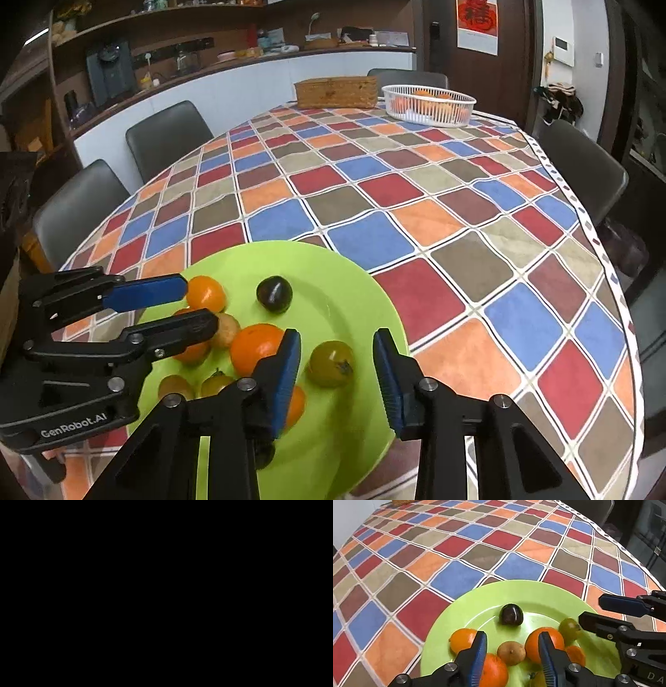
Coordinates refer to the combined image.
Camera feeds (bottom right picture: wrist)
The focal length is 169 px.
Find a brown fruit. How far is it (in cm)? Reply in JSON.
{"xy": [511, 652], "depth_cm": 15.4}
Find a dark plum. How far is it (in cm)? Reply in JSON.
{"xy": [511, 614], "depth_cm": 18.6}
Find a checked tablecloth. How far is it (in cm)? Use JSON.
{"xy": [465, 549], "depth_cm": 31.2}
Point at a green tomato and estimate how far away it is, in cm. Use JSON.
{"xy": [569, 628], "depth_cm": 17.6}
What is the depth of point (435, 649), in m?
0.15
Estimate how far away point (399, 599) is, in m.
0.22
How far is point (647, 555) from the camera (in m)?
0.98
